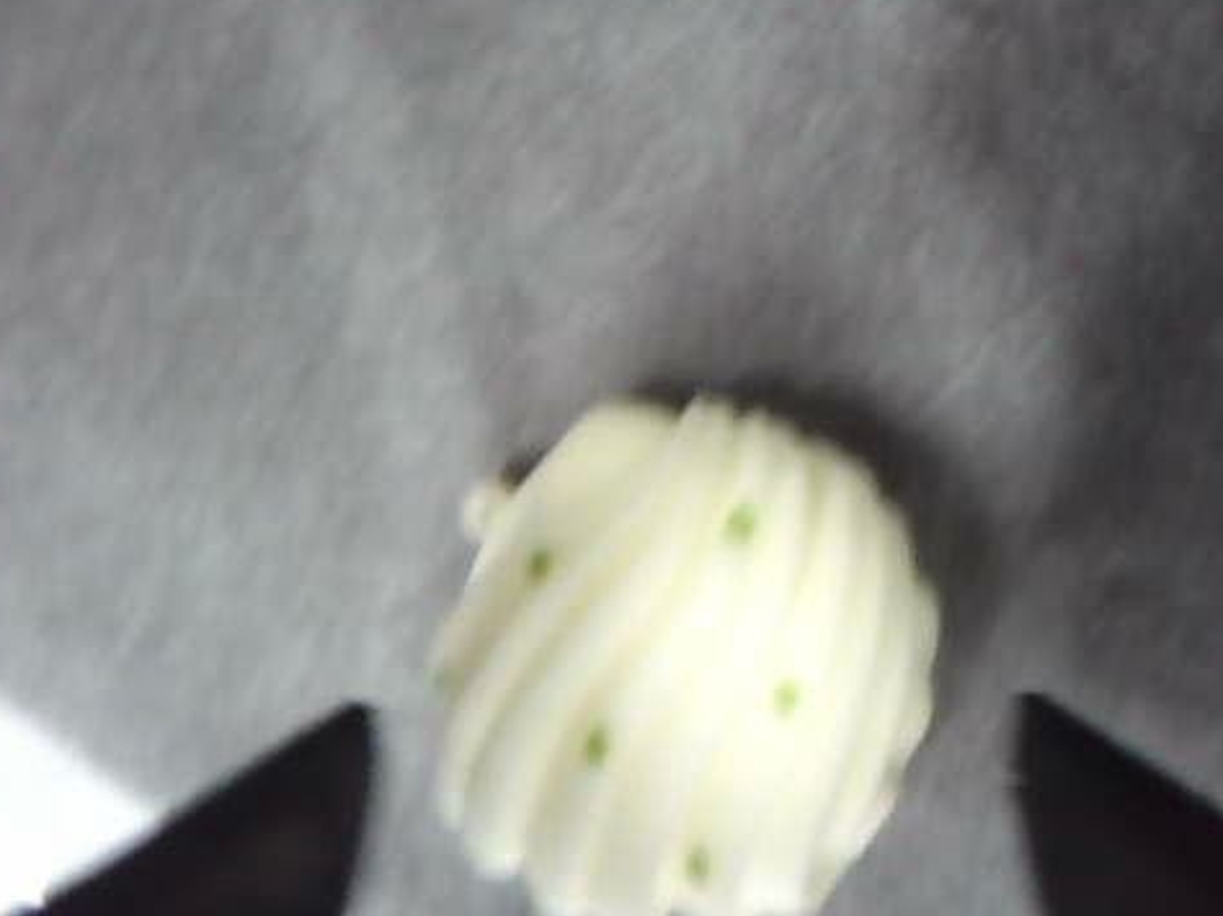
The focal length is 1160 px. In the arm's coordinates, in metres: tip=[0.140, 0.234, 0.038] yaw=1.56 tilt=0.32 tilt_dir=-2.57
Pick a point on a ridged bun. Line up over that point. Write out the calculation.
Ridged bun: pixel (685, 672)
Where the gripper would land: (701, 737)
Error right in the image ≈ 0.000 m
Error up in the image ≈ 0.011 m
Image right, in the arm's axes = (cos(yaw), sin(yaw)) = (cos(1.56), sin(1.56)) = (0.011, 1.000)
Image up, in the arm's axes = (-sin(yaw), cos(yaw)) = (-1.000, 0.011)
Move = error right × image right + error up × image up = 0.000 × (0.011, 1.000) + 0.011 × (-1.000, 0.011) = (-0.011, 0.000) m
Target = tip + move = (0.140, 0.234) + (-0.011, 0.000) = (0.129, 0.234) m
Distance to move = √((-0.011)² + 0.000²) = 0.011 m
Lined up already (within 0.02 m)? 0.011 < 0.02, so yes
